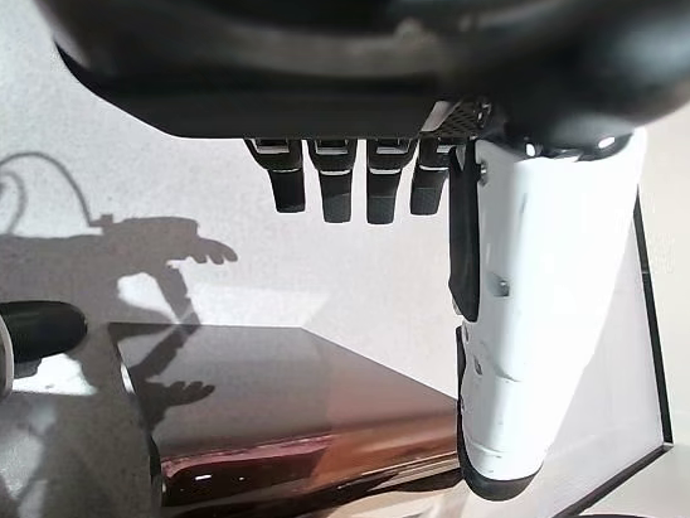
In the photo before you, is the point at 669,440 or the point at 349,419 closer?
the point at 349,419

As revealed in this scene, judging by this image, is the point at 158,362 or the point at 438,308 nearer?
the point at 158,362

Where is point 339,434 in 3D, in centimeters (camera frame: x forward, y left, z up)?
(27.7, 0.3, -11.7)

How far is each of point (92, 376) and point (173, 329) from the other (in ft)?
0.339

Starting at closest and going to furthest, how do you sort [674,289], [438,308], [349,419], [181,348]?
[349,419], [181,348], [438,308], [674,289]

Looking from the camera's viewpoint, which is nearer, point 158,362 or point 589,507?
point 158,362

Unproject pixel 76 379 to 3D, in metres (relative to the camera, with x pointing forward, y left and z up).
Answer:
(0.506, 0.319, -0.143)

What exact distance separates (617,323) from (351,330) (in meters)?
1.130

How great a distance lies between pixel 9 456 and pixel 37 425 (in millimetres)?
36

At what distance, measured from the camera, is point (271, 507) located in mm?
235

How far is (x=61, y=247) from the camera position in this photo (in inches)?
20.17

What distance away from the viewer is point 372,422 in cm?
30.2

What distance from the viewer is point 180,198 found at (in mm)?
596

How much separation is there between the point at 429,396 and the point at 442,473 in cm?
6.5

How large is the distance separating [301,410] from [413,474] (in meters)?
0.096

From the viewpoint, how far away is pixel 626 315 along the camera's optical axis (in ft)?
4.678

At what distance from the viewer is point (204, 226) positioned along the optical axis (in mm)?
612

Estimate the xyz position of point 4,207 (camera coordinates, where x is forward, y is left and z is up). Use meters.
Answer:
(0.486, 0.390, 0.060)

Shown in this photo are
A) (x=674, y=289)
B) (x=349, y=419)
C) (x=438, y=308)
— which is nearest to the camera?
(x=349, y=419)

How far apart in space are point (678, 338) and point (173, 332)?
1.706 meters

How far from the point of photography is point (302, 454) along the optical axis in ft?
0.832

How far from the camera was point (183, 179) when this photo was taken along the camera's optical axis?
600 millimetres

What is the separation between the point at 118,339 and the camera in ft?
1.490
